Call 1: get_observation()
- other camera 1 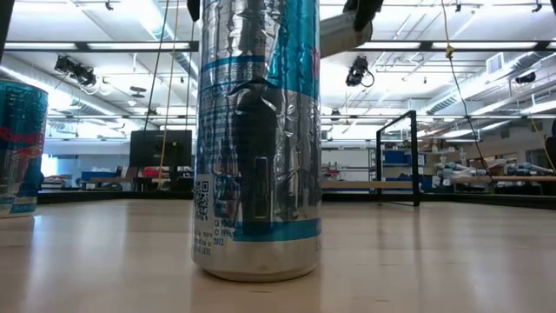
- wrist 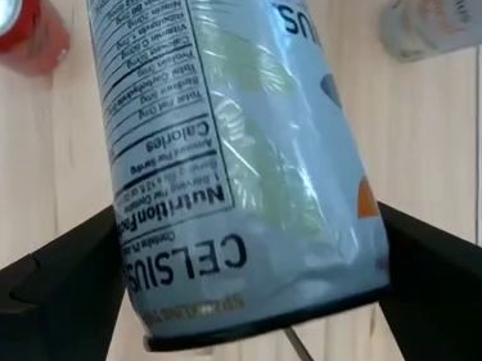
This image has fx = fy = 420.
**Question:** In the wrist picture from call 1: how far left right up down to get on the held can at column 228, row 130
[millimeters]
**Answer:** left by 7, up by 30

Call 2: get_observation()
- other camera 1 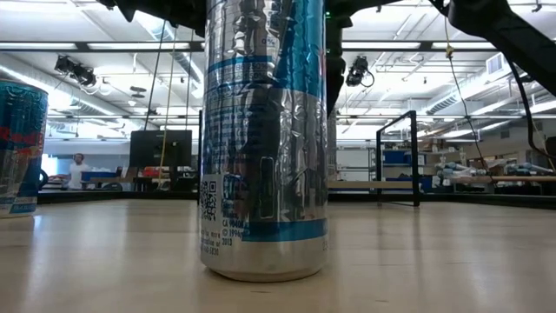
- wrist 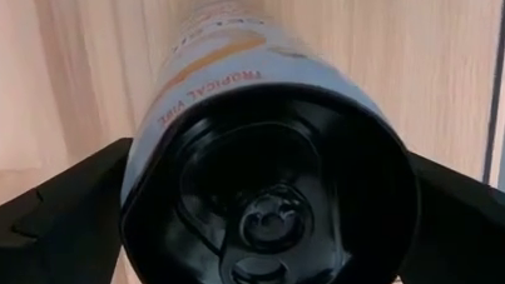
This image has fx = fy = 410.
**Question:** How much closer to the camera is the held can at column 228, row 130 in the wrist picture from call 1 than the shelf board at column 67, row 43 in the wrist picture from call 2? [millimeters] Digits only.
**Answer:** 185

